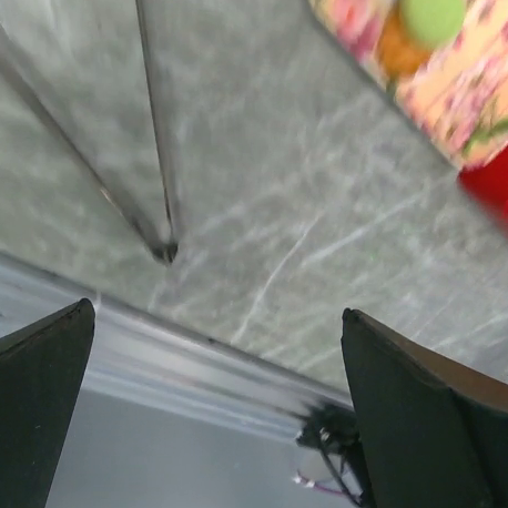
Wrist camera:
Along the direction of approach, how far does the floral tray at (473, 91) lie ahead of the tips in cm?
Answer: 21.8 centimetres
What forward advance puts the fingertips level with the green cookie at (433, 17) in cm?
Answer: 19.5 centimetres
Is the floral tray at (473, 91) located on the left relative to the gripper in this image? Return a boolean.
Answer: false
Compared with the jaws, is the green cookie at (433, 17) on the left or the right?
Answer: right
